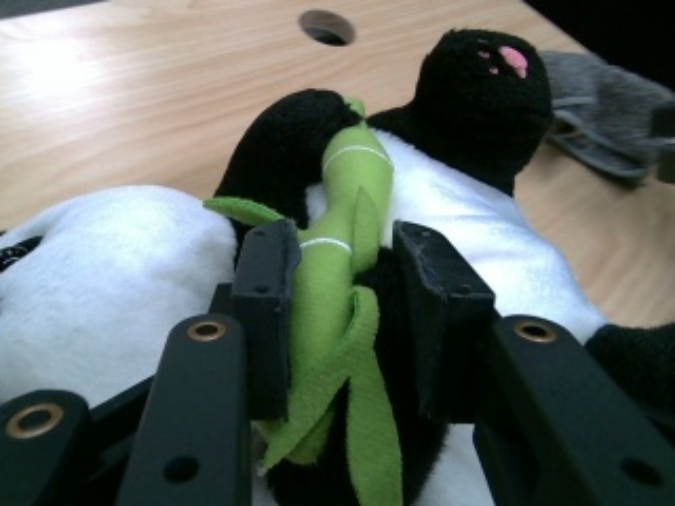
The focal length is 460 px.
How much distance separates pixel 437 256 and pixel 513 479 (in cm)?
4.3

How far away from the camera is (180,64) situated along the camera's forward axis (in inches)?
12.01

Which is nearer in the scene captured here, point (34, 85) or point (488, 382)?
point (488, 382)

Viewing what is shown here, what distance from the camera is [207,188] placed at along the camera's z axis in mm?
257

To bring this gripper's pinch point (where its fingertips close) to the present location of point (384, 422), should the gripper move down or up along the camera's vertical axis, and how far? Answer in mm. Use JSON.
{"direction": "down", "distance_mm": 32}

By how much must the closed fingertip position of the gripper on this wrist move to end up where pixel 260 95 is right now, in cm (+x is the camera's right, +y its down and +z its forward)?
(-5.3, -11.0, 19.9)

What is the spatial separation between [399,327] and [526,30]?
1.562 ft

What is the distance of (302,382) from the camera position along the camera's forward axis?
0.09 m

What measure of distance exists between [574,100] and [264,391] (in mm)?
315

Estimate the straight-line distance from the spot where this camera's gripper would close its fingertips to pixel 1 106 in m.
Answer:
0.25

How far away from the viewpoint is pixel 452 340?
82mm

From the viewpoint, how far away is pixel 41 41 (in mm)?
280

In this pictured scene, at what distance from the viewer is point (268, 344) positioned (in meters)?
0.08

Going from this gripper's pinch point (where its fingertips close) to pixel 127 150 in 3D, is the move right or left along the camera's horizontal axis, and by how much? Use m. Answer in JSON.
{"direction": "left", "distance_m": 0.121}

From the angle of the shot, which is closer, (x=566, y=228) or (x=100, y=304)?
(x=100, y=304)

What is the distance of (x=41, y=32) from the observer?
283mm

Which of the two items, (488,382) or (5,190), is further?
(5,190)

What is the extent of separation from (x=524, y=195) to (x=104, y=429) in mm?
324

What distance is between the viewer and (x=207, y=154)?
270 mm

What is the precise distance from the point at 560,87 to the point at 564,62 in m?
0.02

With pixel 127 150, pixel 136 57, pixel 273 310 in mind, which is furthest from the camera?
pixel 136 57

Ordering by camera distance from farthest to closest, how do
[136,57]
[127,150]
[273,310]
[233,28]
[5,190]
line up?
1. [233,28]
2. [136,57]
3. [127,150]
4. [5,190]
5. [273,310]

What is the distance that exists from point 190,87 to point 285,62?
79 mm

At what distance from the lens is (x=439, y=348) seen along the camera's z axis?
0.08 metres

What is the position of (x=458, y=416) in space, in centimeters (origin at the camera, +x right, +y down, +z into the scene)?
(2.2, 3.0, 8.6)

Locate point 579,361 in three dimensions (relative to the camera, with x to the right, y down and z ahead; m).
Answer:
(0.034, 0.015, 0.067)

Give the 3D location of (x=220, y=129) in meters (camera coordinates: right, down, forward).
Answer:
(-0.074, -0.078, 0.284)
